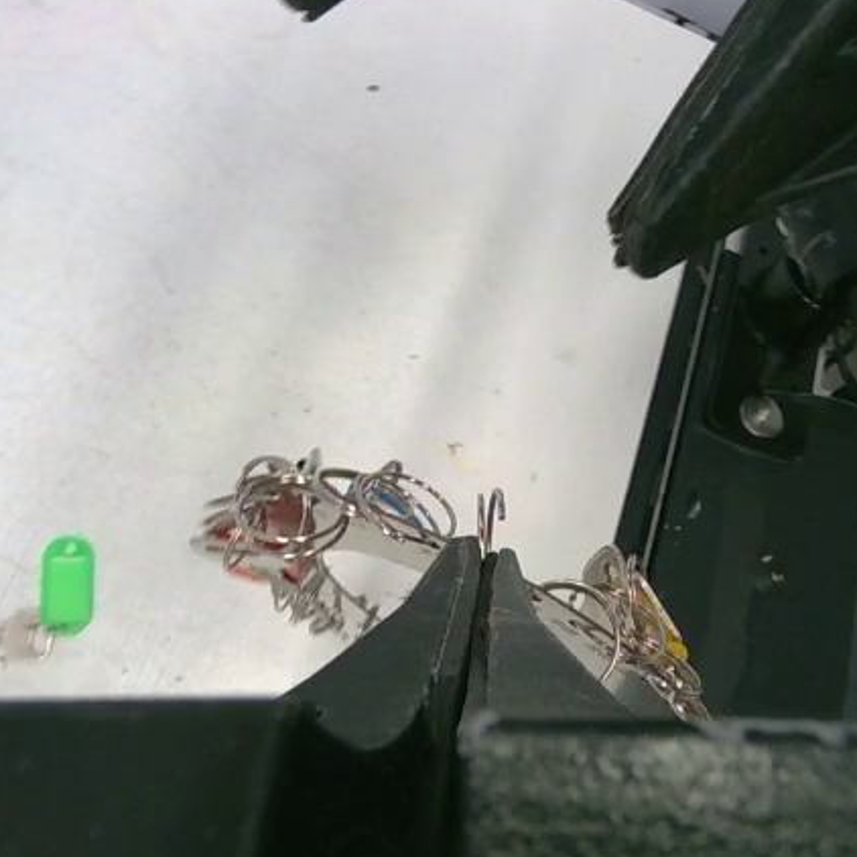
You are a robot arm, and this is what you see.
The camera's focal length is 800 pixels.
Q: Looking at the green key, how wide is it, in centimeters? Digits only.
A: 2.4
Q: How long is the green key in actual size, in centimeters? Digits only.
A: 4.8
